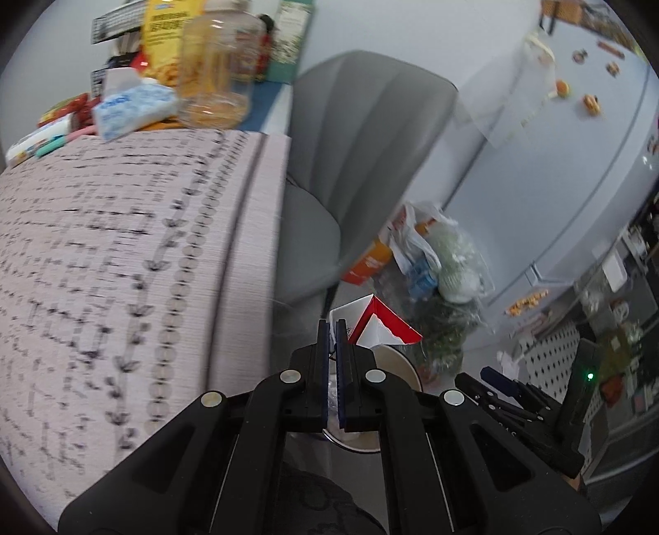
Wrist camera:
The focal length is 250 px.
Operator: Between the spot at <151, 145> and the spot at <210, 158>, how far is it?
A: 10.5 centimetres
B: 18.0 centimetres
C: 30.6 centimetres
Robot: A: 10.5 centimetres
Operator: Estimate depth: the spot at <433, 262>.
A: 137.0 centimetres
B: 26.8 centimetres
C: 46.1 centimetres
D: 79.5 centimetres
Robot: D: 79.5 centimetres
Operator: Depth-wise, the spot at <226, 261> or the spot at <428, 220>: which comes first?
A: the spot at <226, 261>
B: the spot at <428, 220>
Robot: A: the spot at <226, 261>
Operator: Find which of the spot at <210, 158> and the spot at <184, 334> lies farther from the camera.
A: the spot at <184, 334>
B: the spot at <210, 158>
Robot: B: the spot at <210, 158>
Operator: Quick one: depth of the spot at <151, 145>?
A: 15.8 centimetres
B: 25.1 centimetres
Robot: B: 25.1 centimetres
